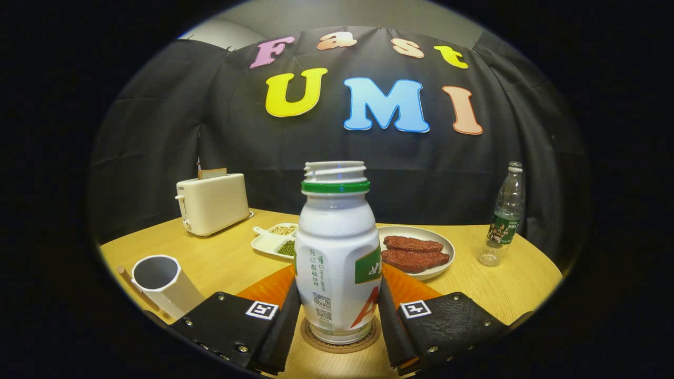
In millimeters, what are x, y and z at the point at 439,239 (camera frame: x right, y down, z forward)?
(205, 102, 303)

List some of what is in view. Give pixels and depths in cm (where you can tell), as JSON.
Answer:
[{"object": "orange mat", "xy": [268, 288], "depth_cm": 9.1}, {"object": "white cup", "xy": [158, 279]}, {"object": "toaster", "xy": [213, 202], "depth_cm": 35.4}, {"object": "round brown coaster", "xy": [341, 349]}, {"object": "white juice bottle", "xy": [337, 252], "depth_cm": 8.0}, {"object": "clear water bottle", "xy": [505, 216]}]

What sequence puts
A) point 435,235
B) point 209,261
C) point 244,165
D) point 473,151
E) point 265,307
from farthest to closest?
point 244,165 > point 473,151 > point 435,235 > point 209,261 > point 265,307

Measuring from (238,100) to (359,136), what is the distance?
0.636m

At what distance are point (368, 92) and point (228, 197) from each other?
2.014 ft

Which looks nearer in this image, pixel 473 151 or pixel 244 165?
pixel 473 151

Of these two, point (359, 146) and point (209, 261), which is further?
point (359, 146)

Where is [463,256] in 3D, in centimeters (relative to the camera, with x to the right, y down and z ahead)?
(24.9, 14.0, 26.4)

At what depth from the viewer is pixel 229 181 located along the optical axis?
1.345ft

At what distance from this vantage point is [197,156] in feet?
2.185

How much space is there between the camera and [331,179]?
83 millimetres

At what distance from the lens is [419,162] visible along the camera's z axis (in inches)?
21.57

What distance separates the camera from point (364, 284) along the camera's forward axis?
0.087 meters

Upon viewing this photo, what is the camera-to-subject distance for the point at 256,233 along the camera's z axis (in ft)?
1.230

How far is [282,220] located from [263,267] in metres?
0.228

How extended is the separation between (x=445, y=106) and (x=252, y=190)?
2.896 feet

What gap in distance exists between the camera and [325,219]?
3.28 inches

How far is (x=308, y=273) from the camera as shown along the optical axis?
8.8 cm
